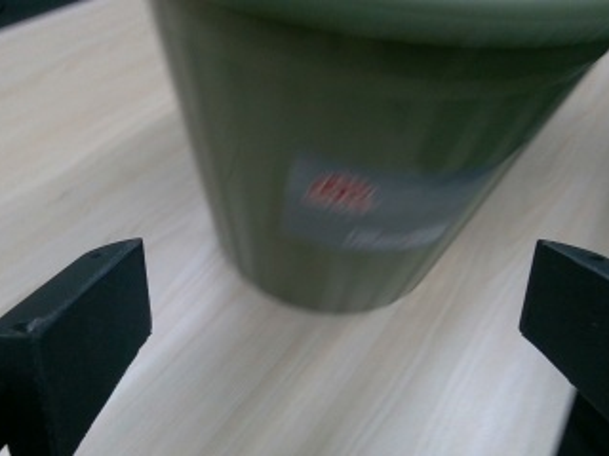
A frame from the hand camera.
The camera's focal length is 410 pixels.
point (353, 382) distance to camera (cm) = 23
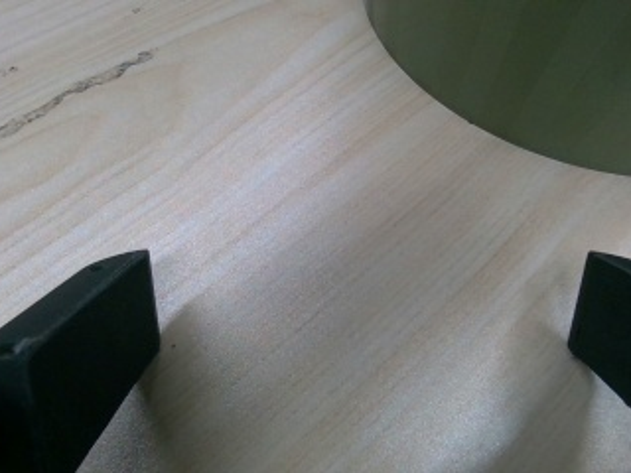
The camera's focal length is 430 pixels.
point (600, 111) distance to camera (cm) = 10
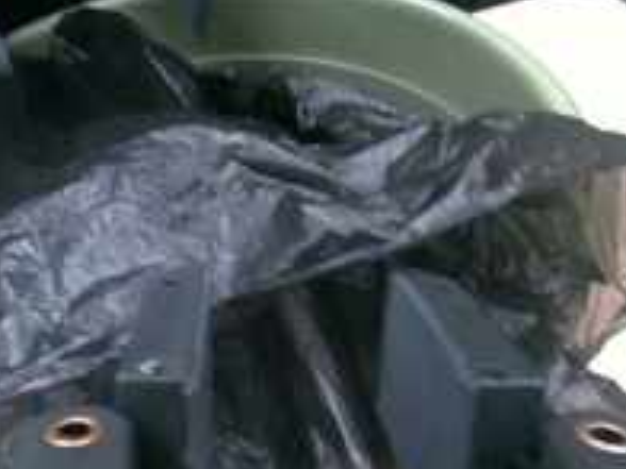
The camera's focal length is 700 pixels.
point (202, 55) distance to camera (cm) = 28
